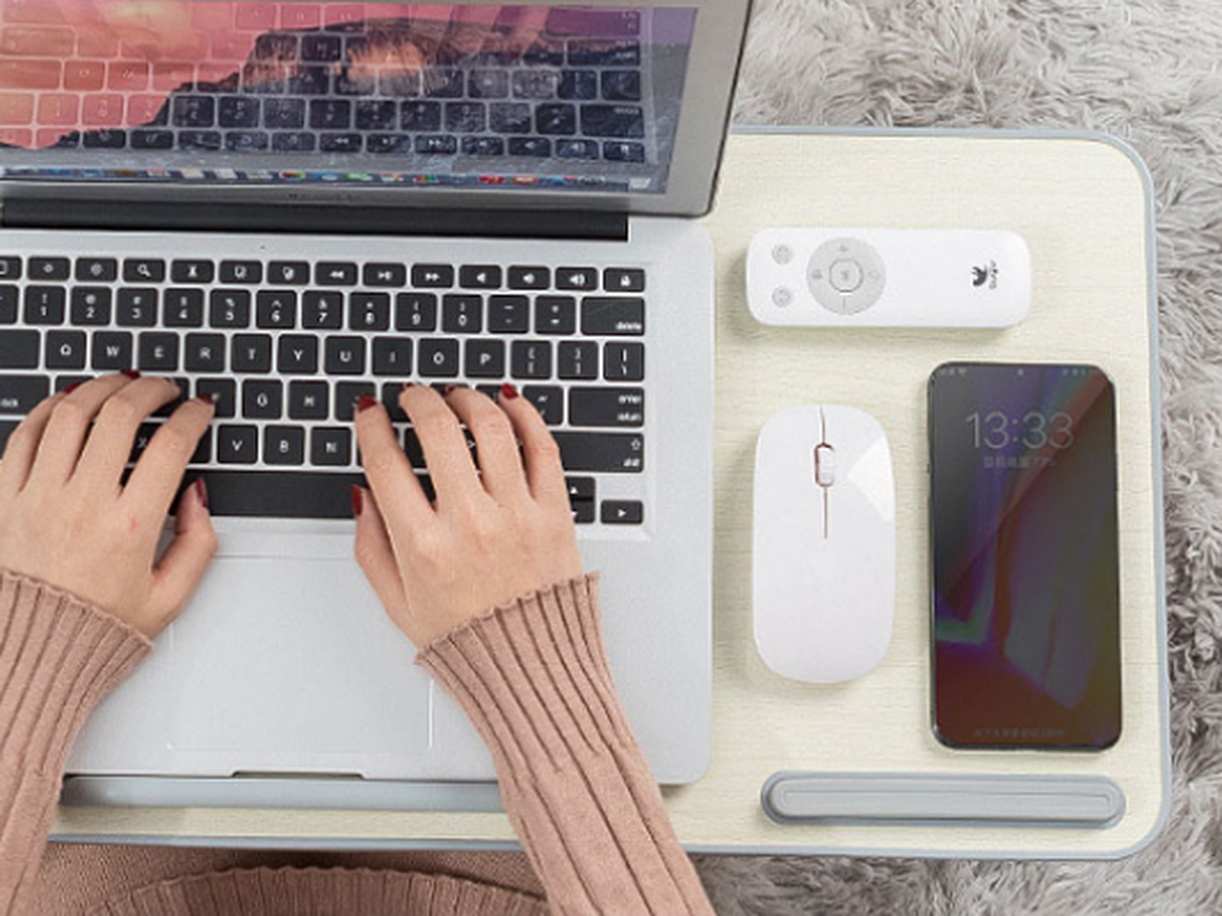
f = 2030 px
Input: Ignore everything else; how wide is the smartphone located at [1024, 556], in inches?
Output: 2.9
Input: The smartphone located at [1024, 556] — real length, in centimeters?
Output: 15.5
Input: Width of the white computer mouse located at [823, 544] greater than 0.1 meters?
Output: No
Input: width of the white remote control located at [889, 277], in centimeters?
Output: 3.8
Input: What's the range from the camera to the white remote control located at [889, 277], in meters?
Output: 0.829
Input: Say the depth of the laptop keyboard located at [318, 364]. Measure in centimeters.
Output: 82.6
